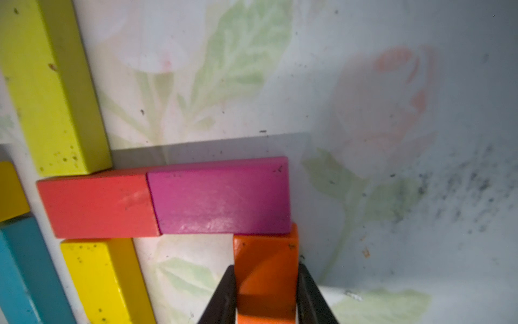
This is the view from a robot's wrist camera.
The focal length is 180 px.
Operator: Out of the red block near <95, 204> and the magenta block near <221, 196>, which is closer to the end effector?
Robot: closer: the magenta block
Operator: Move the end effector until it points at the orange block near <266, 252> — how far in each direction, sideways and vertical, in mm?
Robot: It needs 2 mm to the right and 24 mm up.
